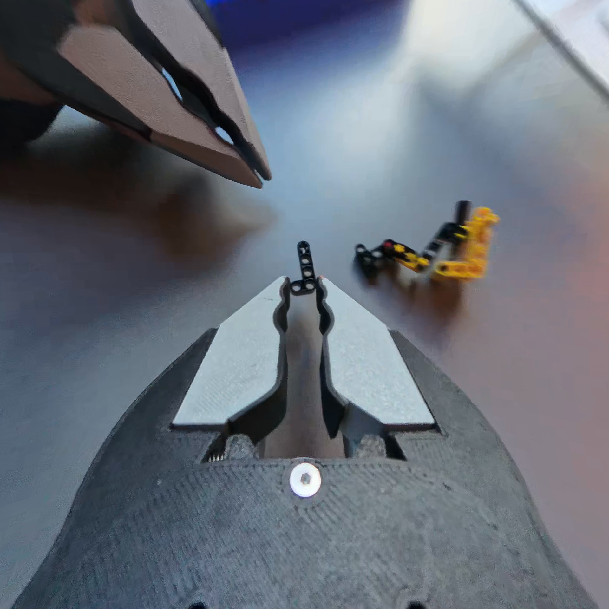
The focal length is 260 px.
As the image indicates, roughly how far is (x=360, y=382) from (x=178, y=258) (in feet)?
0.515

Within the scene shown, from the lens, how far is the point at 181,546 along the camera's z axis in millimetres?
41

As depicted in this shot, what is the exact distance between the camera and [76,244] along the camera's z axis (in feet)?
0.592

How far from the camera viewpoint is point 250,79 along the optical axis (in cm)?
22.0

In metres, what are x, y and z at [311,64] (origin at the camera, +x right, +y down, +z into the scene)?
(0.006, -0.211, 0.225)

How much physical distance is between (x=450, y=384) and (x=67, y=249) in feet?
0.793

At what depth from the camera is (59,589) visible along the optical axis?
3.9cm

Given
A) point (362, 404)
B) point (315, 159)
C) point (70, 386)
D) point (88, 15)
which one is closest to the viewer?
point (362, 404)

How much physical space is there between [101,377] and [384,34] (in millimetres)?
363

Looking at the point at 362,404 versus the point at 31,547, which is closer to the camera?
the point at 362,404

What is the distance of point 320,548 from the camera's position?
4.1 cm

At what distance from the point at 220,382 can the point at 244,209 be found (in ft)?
0.487

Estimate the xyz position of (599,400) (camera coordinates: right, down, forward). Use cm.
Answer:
(18.0, 5.8, 15.6)

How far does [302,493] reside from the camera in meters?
0.052

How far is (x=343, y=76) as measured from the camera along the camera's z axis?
0.728ft

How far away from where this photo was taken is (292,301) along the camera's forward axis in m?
0.172

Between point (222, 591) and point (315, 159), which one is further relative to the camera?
point (315, 159)

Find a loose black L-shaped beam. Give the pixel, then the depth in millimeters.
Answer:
[305, 264], 154 millimeters
